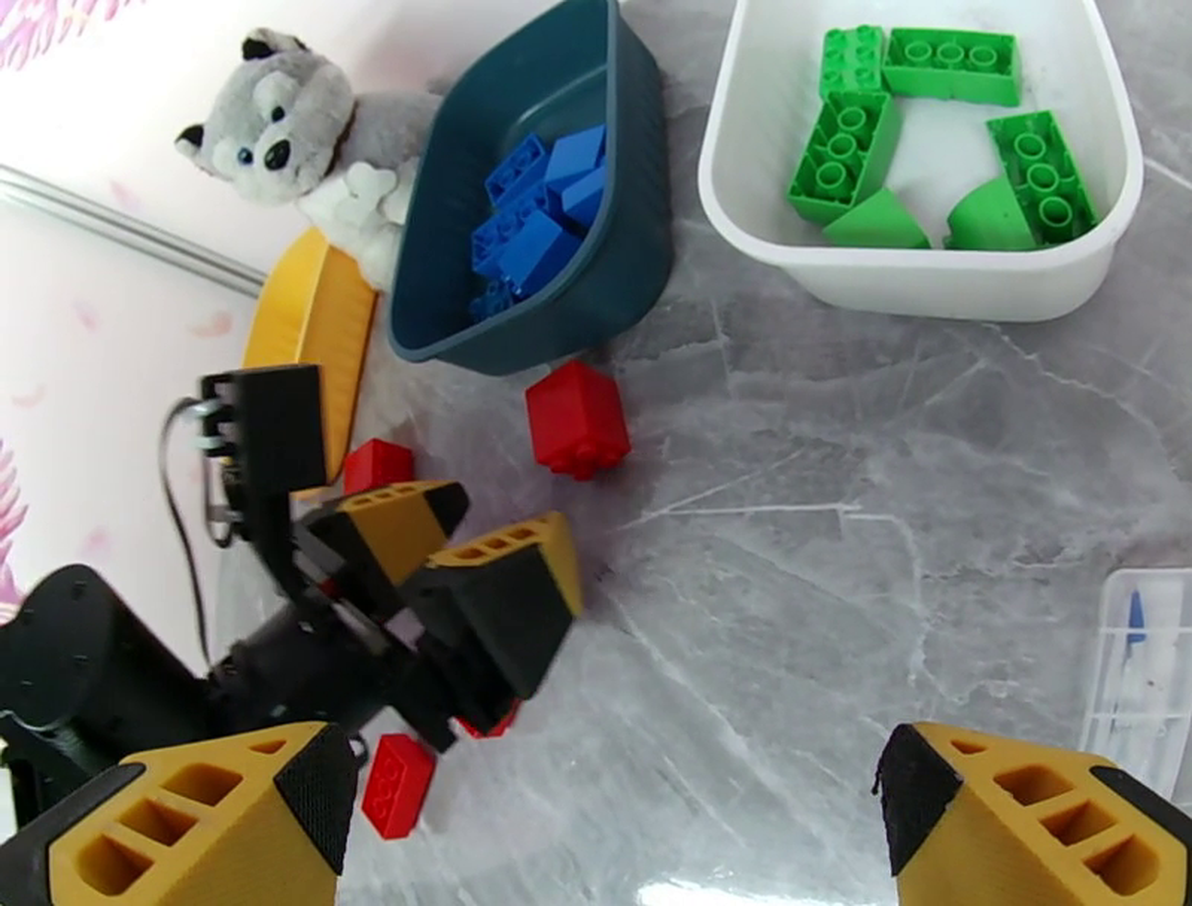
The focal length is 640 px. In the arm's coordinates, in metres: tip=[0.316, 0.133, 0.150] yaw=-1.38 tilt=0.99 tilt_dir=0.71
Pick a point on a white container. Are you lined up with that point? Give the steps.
White container: at (768, 90)
Going straight down, the gripper lands at: (863, 700)
Error right in the picture ≈ 0.013 m, ignoring height (the point only appears left of the landing spot because of the viewpoint)
Error up in the picture ≈ 0.244 m
Picture right, in the arm's axes = (cos(yaw), sin(yaw)) = (cos(-1.38), sin(-1.38)) = (0.190, -0.982)
Picture up, in the arm's axes = (-sin(yaw), cos(yaw)) = (0.982, 0.190)
Move = error right × picture right + error up × picture up = 0.013 × (0.190, -0.982) + 0.244 × (0.982, 0.190) = (0.242, 0.034) m
Target = tip + move = (0.316, 0.133) + (0.242, 0.034) = (0.558, 0.167) m
Length of the move = √(0.242² + 0.034²) = 0.244 m
Lined up (within 0.02 m)? 0.244 ≥ 0.02, so no
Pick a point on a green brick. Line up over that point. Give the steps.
Green brick: at (975, 67)
Going straight down, the gripper lands at: (863, 700)
Error right in the picture ≈ 0.107 m
Error up in the picture ≈ 0.235 m
Picture right, in the arm's axes = (cos(yaw), sin(yaw)) = (cos(-1.38), sin(-1.38)) = (0.190, -0.982)
Picture up, in the arm's axes = (-sin(yaw), cos(yaw)) = (0.982, 0.190)
Move = error right × picture right + error up × picture up = 0.107 × (0.190, -0.982) + 0.235 × (0.982, 0.190) = (0.251, -0.060) m
Target = tip + move = (0.316, 0.133) + (0.251, -0.060) = (0.567, 0.073) m
Length of the move = √(0.251² + (-0.060)²) = 0.258 m
Lined up already (within 0.02 m)? 0.258 ≥ 0.02, so no
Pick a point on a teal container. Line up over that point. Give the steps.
Teal container: at (577, 70)
Going straight down, the gripper lands at: (863, 700)
Error right in the picture ≈ -0.119 m
Error up in the picture ≈ 0.392 m
Picture right, in the arm's axes = (cos(yaw), sin(yaw)) = (cos(-1.38), sin(-1.38)) = (0.190, -0.982)
Picture up, in the arm's axes = (-sin(yaw), cos(yaw)) = (0.982, 0.190)
Move = error right × picture right + error up × picture up = -0.119 × (0.190, -0.982) + 0.392 × (0.982, 0.190) = (0.362, 0.191) m
Target = tip + move = (0.316, 0.133) + (0.362, 0.191) = (0.678, 0.324) m
Length of the move = √(0.362² + 0.191²) = 0.409 m
Lined up already (within 0.02 m)? 0.409 ≥ 0.02, so no
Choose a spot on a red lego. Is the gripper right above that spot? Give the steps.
Red lego: at (577, 419)
Going straight down, the gripper lands at: (863, 700)
Error right in the picture ≈ -0.103 m
Error up in the picture ≈ 0.120 m
Picture right, in the arm's axes = (cos(yaw), sin(yaw)) = (cos(-1.38), sin(-1.38)) = (0.190, -0.982)
Picture up, in the arm's axes = (-sin(yaw), cos(yaw)) = (0.982, 0.190)
Move = error right × picture right + error up × picture up = -0.103 × (0.190, -0.982) + 0.120 × (0.982, 0.190) = (0.098, 0.124) m
Target = tip + move = (0.316, 0.133) + (0.098, 0.124) = (0.414, 0.257) m
Length of the move = √(0.098² + 0.124²) = 0.158 m
Lined up (within 0.02 m)? 0.158 ≥ 0.02, so no
